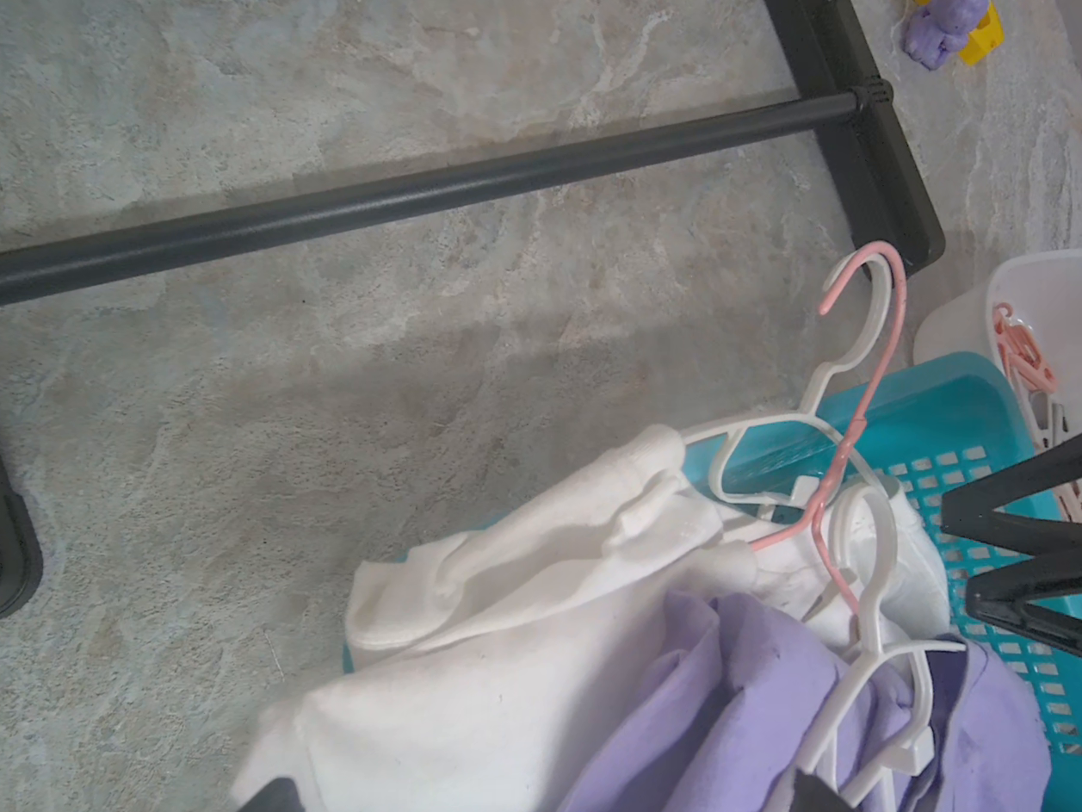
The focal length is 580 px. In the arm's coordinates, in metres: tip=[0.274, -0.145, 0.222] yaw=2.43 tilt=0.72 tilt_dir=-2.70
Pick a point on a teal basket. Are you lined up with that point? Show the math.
Teal basket: at (944, 421)
Going straight down, the gripper lands at: (464, 704)
Gap right in the picture ~ 0.277 m
Gap up in the picture ~ 0.112 m
Picture right, in the arm's axes = (cos(yaw), sin(yaw)) = (cos(2.43), sin(2.43)) = (-0.757, 0.653)
Picture up, in the arm's axes = (-sin(yaw), cos(yaw)) = (-0.653, -0.757)
Move = gap right * picture right + gap up * picture up = 0.277 * (-0.757, 0.653) + 0.112 * (-0.653, -0.757) = (-0.283, 0.096) m
Goal = tip + move = (0.274, -0.145) + (-0.283, 0.096) = (-0.009, -0.049) m
Length of the move = sqrt((-0.283)**2 + 0.096**2) = 0.299 m
Lined up (within 0.02 m)? 0.299 >= 0.02, so no
